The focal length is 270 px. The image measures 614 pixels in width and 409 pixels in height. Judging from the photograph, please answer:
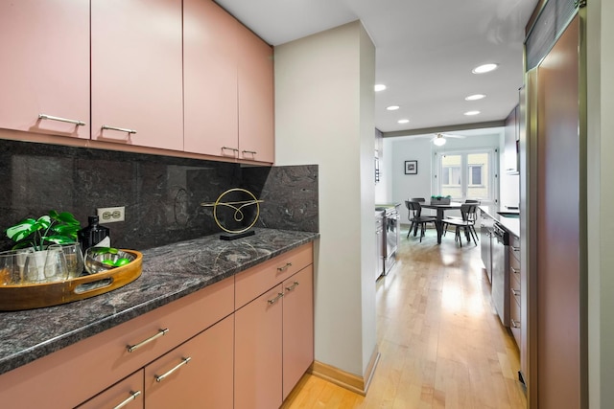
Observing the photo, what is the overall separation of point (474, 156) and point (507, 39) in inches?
228

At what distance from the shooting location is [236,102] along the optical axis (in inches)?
63.1

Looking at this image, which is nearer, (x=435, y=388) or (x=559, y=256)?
(x=559, y=256)

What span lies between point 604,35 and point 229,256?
4.98ft

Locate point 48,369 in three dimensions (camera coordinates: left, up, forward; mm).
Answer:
(576, -368, 600)

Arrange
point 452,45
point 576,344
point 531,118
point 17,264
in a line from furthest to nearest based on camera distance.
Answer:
point 452,45, point 531,118, point 576,344, point 17,264

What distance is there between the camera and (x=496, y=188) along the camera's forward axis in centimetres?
666

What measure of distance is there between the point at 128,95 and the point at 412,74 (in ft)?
8.04

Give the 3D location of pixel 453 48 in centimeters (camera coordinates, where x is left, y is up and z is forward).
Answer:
(-114, 122, 209)

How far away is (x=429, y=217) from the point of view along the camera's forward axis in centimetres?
595

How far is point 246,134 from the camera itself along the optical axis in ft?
5.50

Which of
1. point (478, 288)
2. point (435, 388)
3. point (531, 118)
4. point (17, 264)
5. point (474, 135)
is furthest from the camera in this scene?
point (474, 135)

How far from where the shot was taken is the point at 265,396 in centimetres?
132

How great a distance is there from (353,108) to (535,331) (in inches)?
61.9

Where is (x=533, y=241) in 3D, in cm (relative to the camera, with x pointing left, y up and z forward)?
(-120, -20, 142)

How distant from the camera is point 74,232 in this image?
3.25 feet

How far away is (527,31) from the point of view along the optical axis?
69.7 inches

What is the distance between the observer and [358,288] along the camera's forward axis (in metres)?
1.68

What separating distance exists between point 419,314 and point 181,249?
2.25 metres

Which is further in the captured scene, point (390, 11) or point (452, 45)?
point (452, 45)

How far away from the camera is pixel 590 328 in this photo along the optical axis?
2.86ft

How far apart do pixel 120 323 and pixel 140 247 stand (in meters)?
0.82

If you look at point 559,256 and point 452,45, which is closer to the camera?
point 559,256
